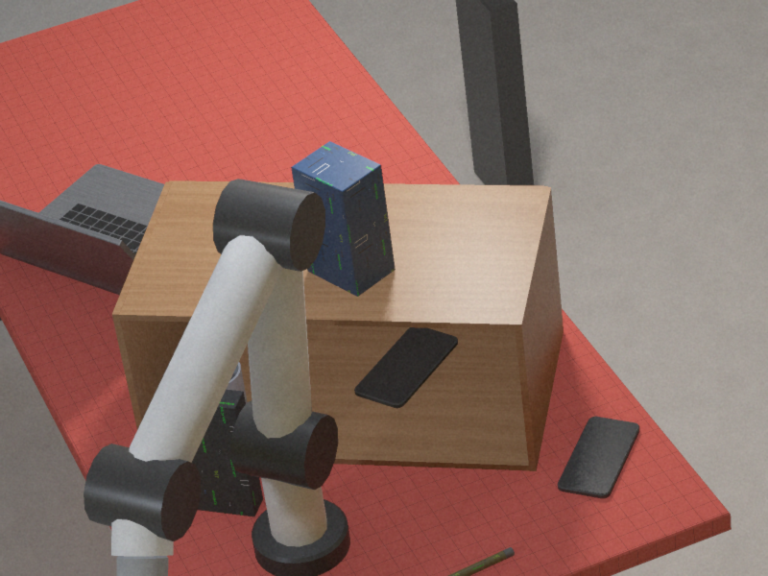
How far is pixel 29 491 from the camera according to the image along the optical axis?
4506mm

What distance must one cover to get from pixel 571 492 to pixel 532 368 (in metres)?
0.164

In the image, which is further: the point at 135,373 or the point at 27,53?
the point at 27,53

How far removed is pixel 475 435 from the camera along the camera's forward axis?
11.274 ft

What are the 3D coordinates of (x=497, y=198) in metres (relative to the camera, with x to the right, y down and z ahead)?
(0.147, -0.116, 3.450)

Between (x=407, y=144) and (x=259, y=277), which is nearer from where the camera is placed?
(x=259, y=277)

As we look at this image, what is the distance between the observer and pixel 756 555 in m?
4.193

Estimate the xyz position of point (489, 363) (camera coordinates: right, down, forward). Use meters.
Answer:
(0.140, 0.100, 3.549)

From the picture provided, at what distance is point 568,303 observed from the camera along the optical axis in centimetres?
474.8

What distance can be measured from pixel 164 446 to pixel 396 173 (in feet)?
3.454

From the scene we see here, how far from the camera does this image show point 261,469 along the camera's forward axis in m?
3.190

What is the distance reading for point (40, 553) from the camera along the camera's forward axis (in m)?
4.379

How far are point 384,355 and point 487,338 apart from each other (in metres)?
0.141

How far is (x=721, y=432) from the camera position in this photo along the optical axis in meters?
4.431

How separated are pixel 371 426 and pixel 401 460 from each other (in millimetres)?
81

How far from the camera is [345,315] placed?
10.796ft

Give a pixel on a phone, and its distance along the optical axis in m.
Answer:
[406, 367], 3.548 m

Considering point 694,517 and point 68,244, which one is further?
point 68,244
